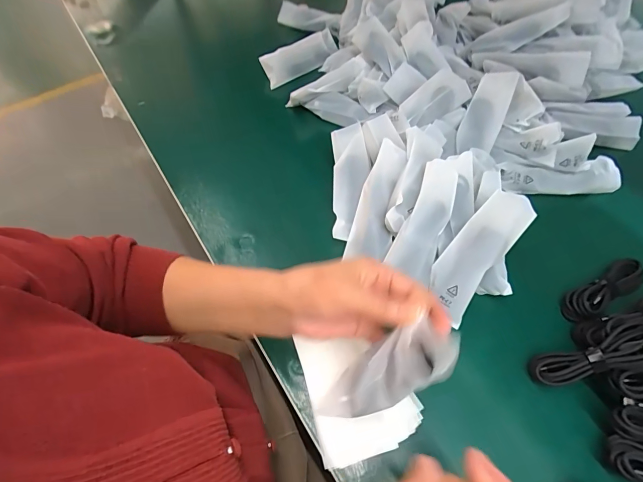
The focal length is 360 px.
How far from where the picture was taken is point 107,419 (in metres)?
0.20

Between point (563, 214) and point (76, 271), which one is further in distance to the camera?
point (563, 214)

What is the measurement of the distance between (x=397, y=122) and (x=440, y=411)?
0.36 meters

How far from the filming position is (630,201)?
1.578 ft

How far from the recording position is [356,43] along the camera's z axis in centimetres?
59.2

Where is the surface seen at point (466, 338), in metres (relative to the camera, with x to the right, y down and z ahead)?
(0.160, 0.108, 0.396)

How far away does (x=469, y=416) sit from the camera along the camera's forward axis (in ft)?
1.18

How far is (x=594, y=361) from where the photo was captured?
1.098ft

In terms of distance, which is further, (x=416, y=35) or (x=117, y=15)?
(x=117, y=15)

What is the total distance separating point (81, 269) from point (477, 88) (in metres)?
0.55

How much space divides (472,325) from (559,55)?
0.42m

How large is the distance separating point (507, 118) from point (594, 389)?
344 millimetres

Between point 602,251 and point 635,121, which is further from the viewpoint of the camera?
point 635,121

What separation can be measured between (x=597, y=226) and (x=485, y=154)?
0.546 ft

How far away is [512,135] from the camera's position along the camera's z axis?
49.4cm

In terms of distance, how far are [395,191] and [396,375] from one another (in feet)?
0.73

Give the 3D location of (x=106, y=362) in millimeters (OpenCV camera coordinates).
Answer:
(-130, 73, 216)

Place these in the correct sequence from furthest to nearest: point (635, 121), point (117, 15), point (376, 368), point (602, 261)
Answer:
point (117, 15) → point (635, 121) → point (602, 261) → point (376, 368)

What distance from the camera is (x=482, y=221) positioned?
0.39 metres

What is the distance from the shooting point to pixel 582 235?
448 millimetres

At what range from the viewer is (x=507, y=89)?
1.586 feet

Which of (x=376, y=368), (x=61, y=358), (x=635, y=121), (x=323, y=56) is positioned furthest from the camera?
(x=323, y=56)

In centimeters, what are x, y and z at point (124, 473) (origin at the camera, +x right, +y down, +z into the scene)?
(-10.3, 12.2, 18.7)
